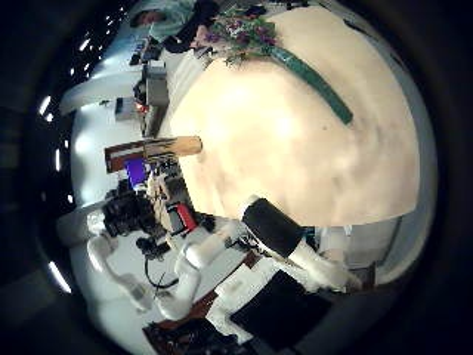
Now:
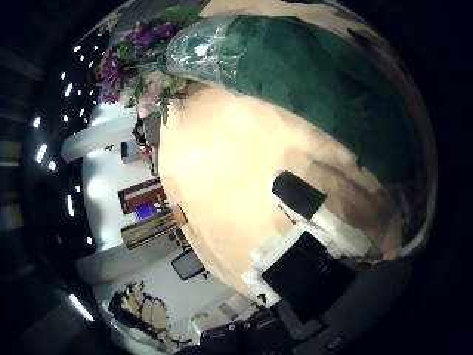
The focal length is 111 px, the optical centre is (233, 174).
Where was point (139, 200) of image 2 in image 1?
[124, 159]
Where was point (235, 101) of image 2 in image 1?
[277, 71]
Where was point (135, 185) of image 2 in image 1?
[123, 144]
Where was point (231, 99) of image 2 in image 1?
[276, 70]
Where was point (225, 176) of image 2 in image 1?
[263, 98]
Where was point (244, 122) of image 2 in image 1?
[279, 78]
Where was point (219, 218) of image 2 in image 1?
[249, 124]
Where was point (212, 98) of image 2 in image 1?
[266, 66]
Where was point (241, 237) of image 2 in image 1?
[263, 132]
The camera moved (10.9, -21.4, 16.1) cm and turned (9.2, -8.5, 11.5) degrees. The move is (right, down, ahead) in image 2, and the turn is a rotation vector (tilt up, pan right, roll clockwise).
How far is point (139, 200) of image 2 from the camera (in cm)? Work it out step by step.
Same point in image 1: (124, 159)
Lens distortion: too large to triangulate
Estimated depth ≈ 320.1 cm
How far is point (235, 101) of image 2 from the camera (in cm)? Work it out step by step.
Same point in image 1: (277, 71)
Lens distortion: too large to triangulate
Estimated depth ≈ 11.3 cm
